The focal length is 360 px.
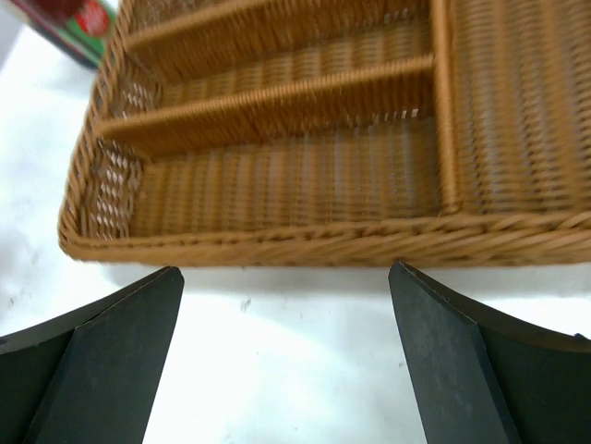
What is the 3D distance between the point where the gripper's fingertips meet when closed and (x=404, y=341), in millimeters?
52

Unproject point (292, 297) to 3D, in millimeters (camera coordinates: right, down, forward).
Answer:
(-3, 48, 241)

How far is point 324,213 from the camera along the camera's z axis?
24.4 centimetres

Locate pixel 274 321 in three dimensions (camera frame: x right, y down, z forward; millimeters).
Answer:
(-15, 64, 241)

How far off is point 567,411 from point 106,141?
31.9cm

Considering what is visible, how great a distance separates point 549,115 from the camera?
20.3cm

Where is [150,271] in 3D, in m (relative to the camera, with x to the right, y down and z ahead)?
(-0.121, 0.038, 0.298)

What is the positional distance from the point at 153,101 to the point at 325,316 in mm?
255

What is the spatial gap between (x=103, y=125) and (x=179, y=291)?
0.194 m

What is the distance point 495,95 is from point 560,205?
76 millimetres

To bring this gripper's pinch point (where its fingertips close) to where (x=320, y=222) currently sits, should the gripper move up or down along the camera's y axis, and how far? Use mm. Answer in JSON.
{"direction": "up", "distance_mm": 21}

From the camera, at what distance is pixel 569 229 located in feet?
0.459

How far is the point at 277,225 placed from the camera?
0.255 m

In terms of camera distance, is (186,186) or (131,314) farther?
(186,186)

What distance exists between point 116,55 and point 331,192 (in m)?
0.225

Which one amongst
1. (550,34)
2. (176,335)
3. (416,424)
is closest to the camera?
(416,424)

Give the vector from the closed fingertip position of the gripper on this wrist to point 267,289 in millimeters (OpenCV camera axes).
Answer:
(-15, 25, 101)

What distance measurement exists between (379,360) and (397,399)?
0.071 ft

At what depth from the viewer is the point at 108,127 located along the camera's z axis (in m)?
0.275

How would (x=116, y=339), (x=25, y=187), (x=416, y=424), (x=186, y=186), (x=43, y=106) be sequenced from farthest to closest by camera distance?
(x=43, y=106), (x=25, y=187), (x=186, y=186), (x=416, y=424), (x=116, y=339)

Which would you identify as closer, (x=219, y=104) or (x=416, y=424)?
(x=416, y=424)

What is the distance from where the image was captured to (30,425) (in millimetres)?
67

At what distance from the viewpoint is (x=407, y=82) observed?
20.2 cm

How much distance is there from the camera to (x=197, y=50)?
0.997 feet

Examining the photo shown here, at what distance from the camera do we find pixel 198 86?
1.094ft

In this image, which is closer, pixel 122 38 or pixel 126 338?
pixel 126 338

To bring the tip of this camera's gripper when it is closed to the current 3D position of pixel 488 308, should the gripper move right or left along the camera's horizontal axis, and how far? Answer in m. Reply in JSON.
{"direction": "right", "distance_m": 0.055}
